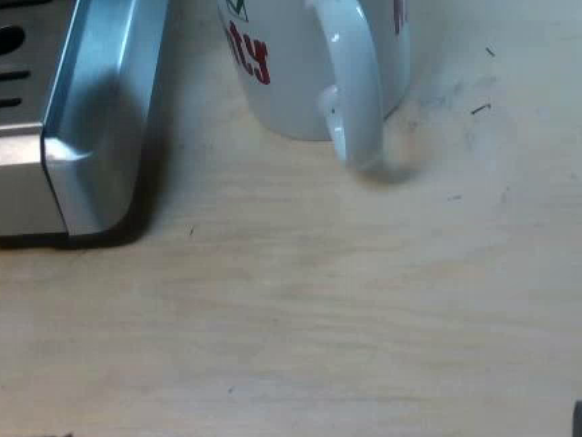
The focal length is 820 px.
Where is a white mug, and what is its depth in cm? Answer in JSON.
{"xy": [299, 43], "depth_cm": 33.2}
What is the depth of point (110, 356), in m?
0.334
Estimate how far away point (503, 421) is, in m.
0.294
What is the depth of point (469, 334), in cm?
31.5
